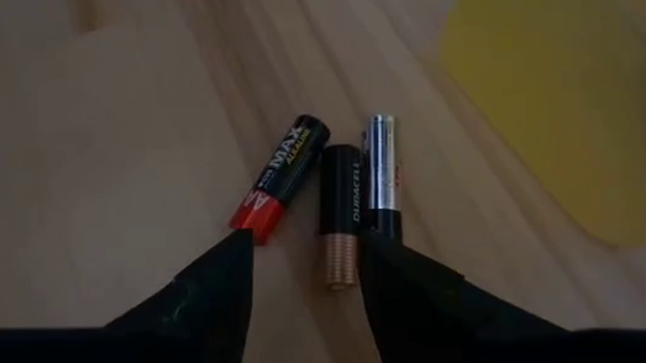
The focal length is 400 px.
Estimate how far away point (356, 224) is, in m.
0.13
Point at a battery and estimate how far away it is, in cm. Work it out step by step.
Pixel: (287, 168)
Opposite edges: (265, 167), (298, 188)
Apparent size = √((298 - 265)² + (188 - 167)²) = 39 px
Physical size ≈ 1.3 cm
Depth = focal length × physical size / apparent size = 400 × 1.3 / 39 = 13.3 cm
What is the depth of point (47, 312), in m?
0.13
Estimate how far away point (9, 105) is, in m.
0.15
